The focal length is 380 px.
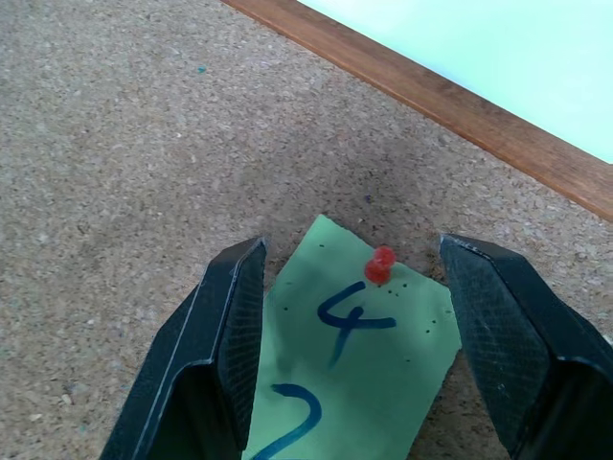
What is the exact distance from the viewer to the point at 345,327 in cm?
10.4

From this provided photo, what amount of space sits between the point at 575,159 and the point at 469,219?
0.148 ft

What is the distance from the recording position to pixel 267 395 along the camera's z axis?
0.318ft

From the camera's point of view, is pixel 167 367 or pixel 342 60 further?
pixel 342 60

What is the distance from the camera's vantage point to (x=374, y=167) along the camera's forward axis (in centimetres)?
12.9

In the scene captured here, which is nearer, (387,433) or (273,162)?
(387,433)

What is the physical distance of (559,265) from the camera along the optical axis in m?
0.113

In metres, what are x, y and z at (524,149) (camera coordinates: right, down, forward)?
(0.077, -0.028, 0.130)

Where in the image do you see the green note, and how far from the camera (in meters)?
(359, 384), 0.097 meters

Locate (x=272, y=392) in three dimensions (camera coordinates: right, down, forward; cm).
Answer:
(-0.7, 4.2, 9.7)

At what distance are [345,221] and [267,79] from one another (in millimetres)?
68

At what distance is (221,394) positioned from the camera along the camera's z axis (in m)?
0.063

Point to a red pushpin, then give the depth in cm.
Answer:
[378,264], 10.7 cm

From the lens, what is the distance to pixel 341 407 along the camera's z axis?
3.75 inches

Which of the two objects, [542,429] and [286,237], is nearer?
[542,429]

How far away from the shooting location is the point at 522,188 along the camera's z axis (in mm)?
125

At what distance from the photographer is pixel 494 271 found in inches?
2.97

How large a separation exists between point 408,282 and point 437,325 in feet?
0.046

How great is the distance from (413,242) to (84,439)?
10.4cm
